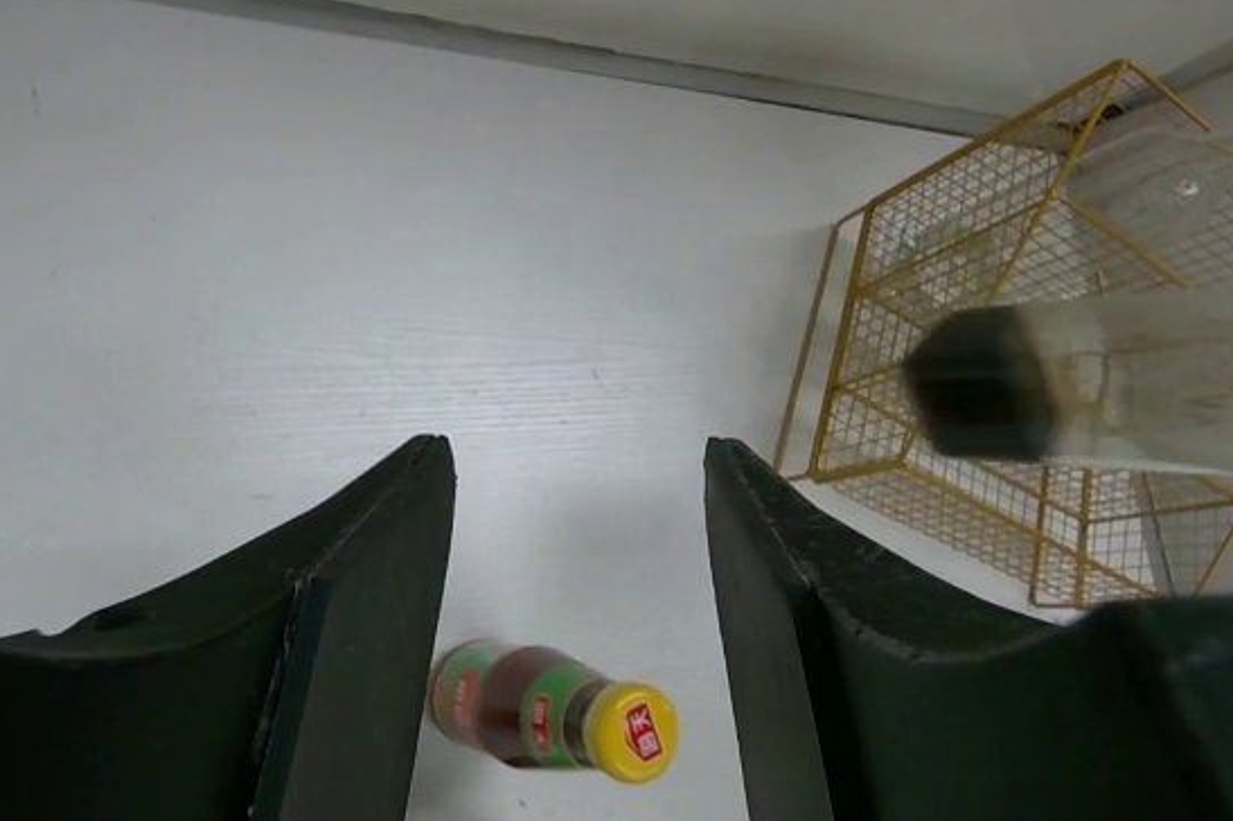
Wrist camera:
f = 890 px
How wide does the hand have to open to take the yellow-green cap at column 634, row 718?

approx. 0.033m

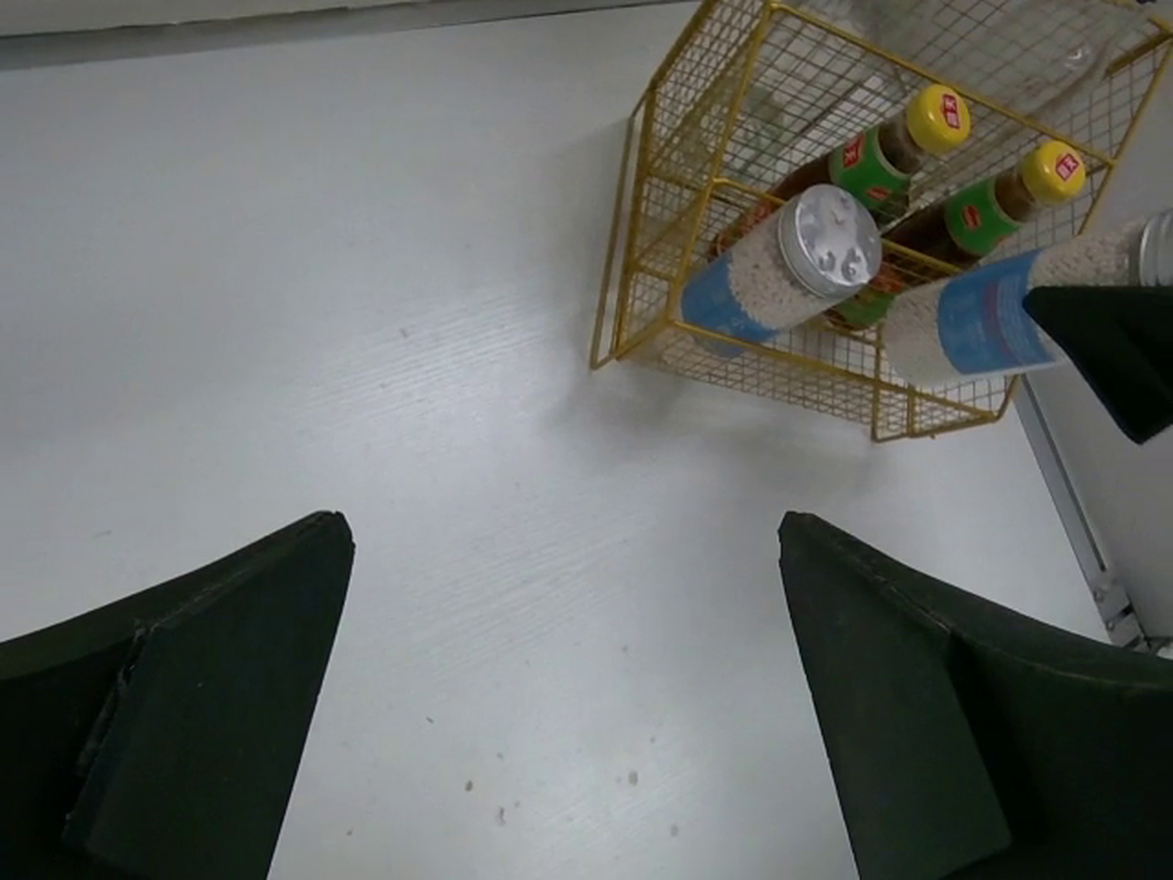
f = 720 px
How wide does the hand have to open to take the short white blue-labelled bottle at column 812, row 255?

approx. 0.054m

